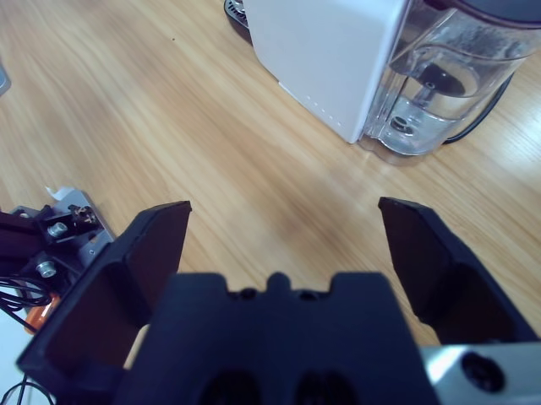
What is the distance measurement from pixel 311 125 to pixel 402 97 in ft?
0.381

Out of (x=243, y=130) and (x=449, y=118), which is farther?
(x=243, y=130)

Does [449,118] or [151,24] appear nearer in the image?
[449,118]

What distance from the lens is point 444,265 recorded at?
7.5 cm

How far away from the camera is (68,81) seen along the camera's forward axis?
1.171ft

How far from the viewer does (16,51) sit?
393 millimetres

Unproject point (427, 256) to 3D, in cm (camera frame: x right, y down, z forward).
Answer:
(5.1, 1.4, 8.5)

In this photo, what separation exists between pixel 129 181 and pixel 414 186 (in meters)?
0.325

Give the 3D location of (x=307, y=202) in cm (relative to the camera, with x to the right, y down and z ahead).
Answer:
(3.2, -1.2, 27.3)

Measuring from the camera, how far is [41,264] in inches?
9.52

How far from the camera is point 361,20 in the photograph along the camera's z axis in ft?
0.514

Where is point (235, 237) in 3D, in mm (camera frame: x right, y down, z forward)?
(-45, 25, 272)

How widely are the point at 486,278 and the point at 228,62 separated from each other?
362mm

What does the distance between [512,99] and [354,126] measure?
19.4 cm

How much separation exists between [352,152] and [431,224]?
0.211 meters

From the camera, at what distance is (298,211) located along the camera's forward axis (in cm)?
27.1

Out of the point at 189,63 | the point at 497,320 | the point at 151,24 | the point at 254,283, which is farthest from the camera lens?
the point at 151,24

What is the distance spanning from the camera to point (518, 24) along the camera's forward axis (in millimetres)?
109

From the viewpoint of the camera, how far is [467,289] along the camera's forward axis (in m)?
0.072

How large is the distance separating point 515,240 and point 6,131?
2.140 ft

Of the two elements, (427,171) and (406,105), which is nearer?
(406,105)

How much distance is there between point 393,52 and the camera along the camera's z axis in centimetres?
16.7

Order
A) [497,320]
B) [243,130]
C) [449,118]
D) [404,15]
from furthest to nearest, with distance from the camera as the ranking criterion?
1. [243,130]
2. [449,118]
3. [404,15]
4. [497,320]
